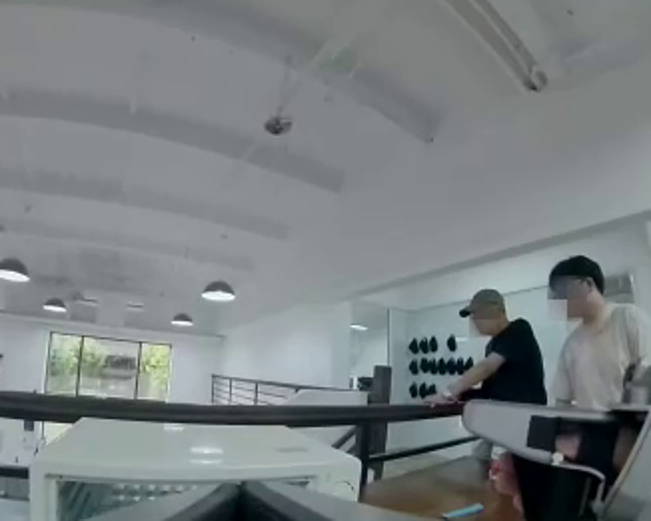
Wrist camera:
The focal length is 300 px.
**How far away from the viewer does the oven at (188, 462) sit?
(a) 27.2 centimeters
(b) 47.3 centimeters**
a

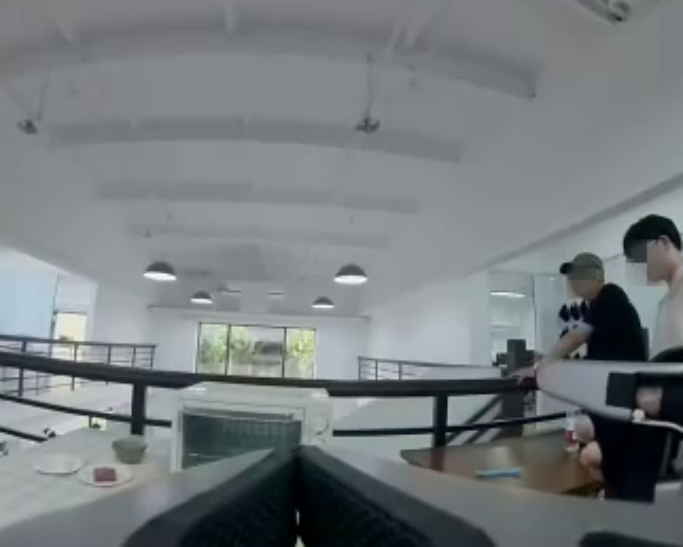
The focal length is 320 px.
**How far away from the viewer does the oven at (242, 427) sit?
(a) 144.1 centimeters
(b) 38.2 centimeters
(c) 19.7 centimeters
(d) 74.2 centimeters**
d

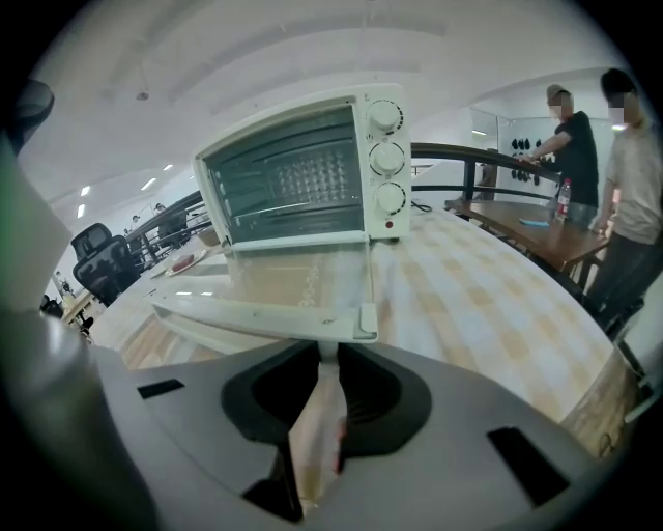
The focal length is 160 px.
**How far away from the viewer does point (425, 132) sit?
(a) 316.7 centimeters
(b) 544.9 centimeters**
a

